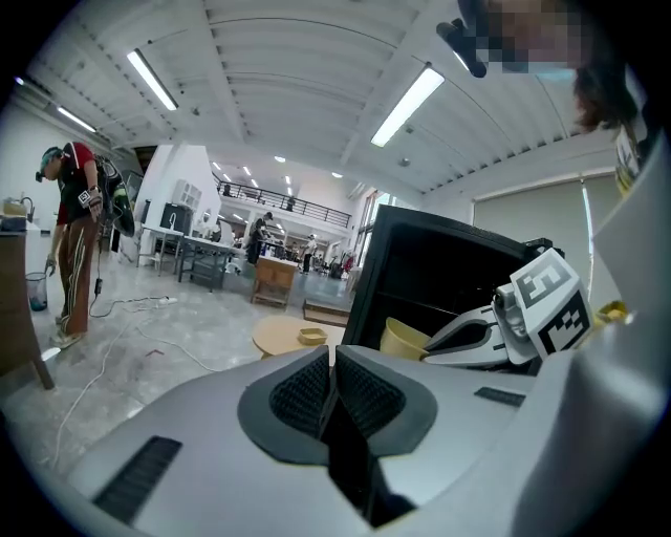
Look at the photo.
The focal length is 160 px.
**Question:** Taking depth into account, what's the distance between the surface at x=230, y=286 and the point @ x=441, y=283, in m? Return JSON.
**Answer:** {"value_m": 3.17}

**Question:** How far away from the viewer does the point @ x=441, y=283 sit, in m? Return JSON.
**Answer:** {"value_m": 0.44}

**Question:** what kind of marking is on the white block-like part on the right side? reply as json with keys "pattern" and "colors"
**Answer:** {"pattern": "square blocky fiducial-style markers", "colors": ["black", "white"]}

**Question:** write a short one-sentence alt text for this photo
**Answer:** a fisheye view from a gripper in a big white workshop, with a person standing on the left and tables in the background.

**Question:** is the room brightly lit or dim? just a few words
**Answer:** brightly lit

